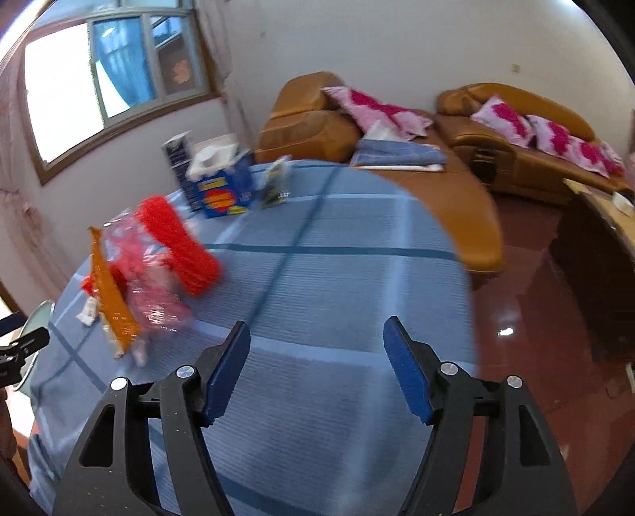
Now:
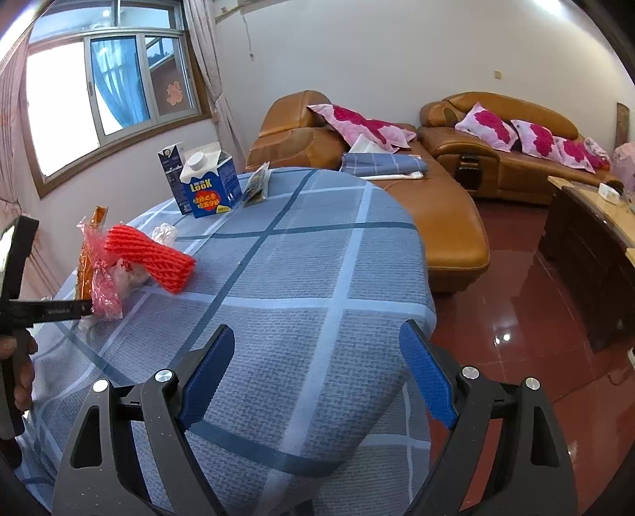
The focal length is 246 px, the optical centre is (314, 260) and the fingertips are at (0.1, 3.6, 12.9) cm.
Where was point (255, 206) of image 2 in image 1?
[275, 210]
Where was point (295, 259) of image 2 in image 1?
[331, 291]
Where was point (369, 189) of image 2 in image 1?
[403, 199]
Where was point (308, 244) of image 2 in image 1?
[344, 272]
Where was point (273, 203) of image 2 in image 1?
[295, 208]
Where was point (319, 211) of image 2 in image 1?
[351, 226]
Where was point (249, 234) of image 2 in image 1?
[273, 249]
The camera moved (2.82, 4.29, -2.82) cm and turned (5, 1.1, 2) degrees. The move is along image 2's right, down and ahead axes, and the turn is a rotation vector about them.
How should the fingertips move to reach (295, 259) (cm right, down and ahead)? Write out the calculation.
In image 1: (331, 291)
Lens distortion: small
With the camera's turn undone = (331, 291) rotated by (-5, -1.1, -2) degrees = (328, 313)
Disparity in y = 313 - 259 = 54 px
Pixels from centre = 313 - 260 = 53 px
Depth = (focal length · move down - pixels from centre · move ahead) / disparity = (246 · 4.29 - 53 · (-2.82)) / 54 = (1055.34 - (-149.46)) / 54 = 1204.8 / 54 = 22.3 cm
Right of the camera = (x - centre x) · depth / focal length = (295 - 314) · 22.3 / 246 = -1.7 cm
Down from the camera = (y - centre y) · depth / focal length = (259 - 260) · 22.3 / 246 = -0.1 cm
From the fingertips = (right, down, depth) - fingertips = (-1.7, -0.1, 22.3) - (0.1, 3.6, 12.9) = (-1.8, -3.7, 9.4) cm
If I closed now, would that point be between the fingertips? no
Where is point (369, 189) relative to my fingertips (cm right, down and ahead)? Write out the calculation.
In image 1: (403, 199)
Lens distortion: small
With the camera's turn undone = (403, 199) rotated by (-5, -1.1, -2) degrees = (394, 219)
Disparity in y = 219 - 189 = 30 px
Pixels from centre = 219 - 260 = -41 px
Depth = (focal length · move down - pixels from centre · move ahead) / disparity = (246 · 4.29 - (-41) · (-2.82)) / 30 = (1055.34 - 115.62) / 30 = 939.72 / 30 = 31.3 cm
Right of the camera ≈ 7.4 cm
Down from the camera ≈ -9.5 cm
From the fingertips = (right, down, depth) - fingertips = (7.4, -9.5, 31.3) - (0.1, 3.6, 12.9) = (7.3, -13.1, 18.4) cm
If I closed now, would that point be between the fingertips? no
